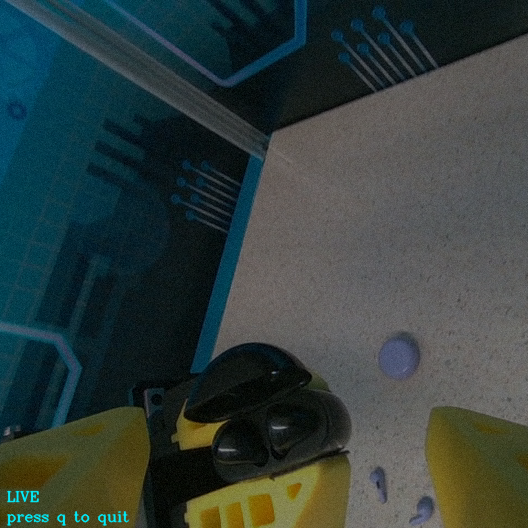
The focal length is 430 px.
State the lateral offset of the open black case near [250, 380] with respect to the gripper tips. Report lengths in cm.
1.1cm left
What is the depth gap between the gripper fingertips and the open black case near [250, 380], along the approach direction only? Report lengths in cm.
3.7cm
